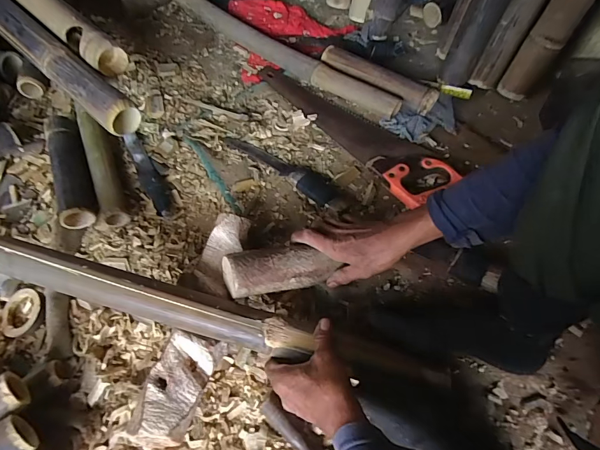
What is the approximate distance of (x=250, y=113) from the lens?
0.76 meters

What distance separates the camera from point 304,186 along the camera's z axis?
0.66 metres

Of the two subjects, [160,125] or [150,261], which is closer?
[150,261]

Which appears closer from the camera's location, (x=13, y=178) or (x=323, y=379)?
(x=323, y=379)

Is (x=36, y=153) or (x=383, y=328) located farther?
(x=36, y=153)

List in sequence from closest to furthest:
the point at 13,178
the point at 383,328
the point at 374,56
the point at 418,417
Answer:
the point at 418,417 < the point at 383,328 < the point at 13,178 < the point at 374,56

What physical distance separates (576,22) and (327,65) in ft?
1.49

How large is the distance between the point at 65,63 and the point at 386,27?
0.69 meters

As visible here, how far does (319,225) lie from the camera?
0.57 metres

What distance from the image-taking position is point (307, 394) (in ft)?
1.38

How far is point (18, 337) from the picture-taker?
0.54m

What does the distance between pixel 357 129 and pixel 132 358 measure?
585 millimetres

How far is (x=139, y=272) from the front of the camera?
60.9 cm

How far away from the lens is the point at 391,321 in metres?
0.52

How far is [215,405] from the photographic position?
51.8 centimetres

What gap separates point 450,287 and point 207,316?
380 mm

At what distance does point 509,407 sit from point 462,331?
0.13 meters

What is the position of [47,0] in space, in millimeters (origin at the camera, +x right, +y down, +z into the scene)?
(-473, -421, 619)

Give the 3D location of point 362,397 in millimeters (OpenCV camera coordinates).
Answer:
(75, 213, 470)

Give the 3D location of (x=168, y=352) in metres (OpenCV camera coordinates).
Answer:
(-0.183, 0.176, 0.499)

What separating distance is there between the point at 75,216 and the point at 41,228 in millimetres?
87

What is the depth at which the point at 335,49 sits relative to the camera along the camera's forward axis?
31.21 inches

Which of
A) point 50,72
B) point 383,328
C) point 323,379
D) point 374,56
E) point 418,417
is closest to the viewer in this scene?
point 323,379
